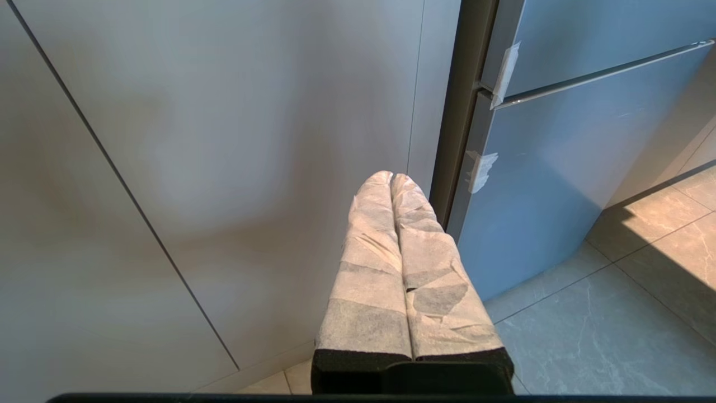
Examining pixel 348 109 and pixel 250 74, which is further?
pixel 348 109

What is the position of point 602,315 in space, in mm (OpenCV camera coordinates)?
(799, 365, 1175)

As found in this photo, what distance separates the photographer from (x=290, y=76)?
49.9cm

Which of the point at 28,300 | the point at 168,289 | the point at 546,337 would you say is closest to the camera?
the point at 28,300

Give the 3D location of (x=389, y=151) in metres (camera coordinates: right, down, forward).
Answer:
(0.064, -0.094, 0.681)

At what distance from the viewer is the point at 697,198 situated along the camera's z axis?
4.989 feet

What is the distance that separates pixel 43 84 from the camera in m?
0.384

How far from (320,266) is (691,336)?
3.897 ft

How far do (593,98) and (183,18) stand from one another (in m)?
0.720

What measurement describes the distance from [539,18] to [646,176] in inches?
44.97

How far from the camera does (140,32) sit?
0.392m

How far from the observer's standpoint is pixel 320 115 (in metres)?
0.561

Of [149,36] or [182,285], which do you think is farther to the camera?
[182,285]

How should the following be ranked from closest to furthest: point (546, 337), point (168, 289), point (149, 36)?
point (149, 36) → point (168, 289) → point (546, 337)

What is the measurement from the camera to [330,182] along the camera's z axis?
2.169 ft

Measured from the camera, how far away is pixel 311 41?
18.87 inches

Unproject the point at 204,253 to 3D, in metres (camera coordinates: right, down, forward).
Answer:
(-0.257, 0.087, 0.635)

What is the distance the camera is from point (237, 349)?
88.2 centimetres

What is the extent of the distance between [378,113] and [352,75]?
0.091 m

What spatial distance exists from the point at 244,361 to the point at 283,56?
0.769 meters

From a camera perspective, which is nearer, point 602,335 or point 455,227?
point 455,227

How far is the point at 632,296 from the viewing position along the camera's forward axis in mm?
1221

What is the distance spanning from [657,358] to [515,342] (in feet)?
1.348
